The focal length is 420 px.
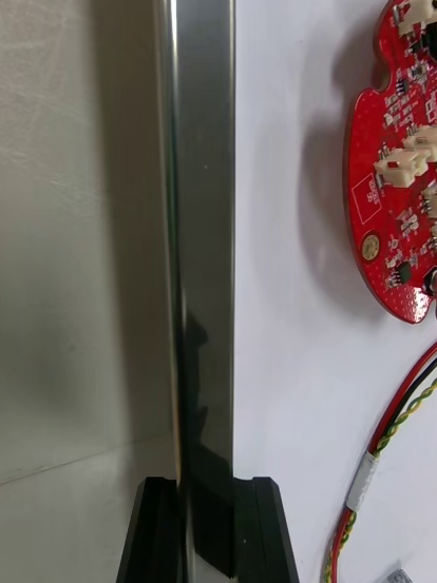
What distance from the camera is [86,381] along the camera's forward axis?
0.329 ft

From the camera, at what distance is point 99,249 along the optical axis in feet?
0.301

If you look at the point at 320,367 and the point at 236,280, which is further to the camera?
the point at 320,367

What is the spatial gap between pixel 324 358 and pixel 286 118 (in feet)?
0.240

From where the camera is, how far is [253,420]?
127mm

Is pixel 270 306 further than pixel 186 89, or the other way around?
pixel 270 306

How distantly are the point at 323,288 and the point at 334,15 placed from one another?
6.9 cm

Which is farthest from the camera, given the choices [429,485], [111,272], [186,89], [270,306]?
[429,485]

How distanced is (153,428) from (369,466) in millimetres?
90

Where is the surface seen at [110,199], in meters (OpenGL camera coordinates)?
(-0.023, 0.020, -0.089)

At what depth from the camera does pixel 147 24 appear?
82 millimetres

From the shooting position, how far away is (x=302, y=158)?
0.349ft

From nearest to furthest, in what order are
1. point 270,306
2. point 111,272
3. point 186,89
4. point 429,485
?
point 186,89, point 111,272, point 270,306, point 429,485

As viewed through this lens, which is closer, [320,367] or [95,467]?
[95,467]

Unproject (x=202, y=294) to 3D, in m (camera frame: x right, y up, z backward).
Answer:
(-0.003, -0.001, -0.079)

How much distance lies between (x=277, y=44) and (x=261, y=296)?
61 millimetres

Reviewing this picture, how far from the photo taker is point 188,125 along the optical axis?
71 millimetres

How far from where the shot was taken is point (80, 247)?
3.54 inches

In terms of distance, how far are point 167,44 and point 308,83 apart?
45 millimetres

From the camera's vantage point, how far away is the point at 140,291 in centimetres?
9.9

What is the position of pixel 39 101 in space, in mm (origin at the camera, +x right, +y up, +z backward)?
(-34, 36, -78)

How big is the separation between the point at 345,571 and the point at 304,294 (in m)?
0.135

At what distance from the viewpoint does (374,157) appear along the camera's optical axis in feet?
0.342
